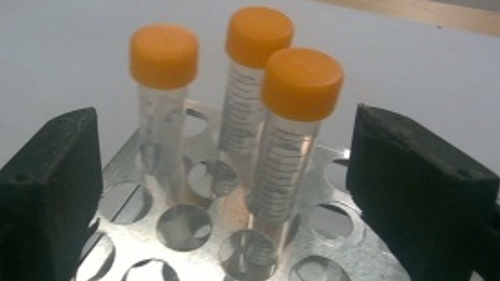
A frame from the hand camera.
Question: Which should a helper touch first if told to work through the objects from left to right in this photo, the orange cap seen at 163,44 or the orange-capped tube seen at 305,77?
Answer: The orange cap.

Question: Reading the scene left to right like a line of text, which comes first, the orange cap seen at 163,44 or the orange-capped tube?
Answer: The orange cap.

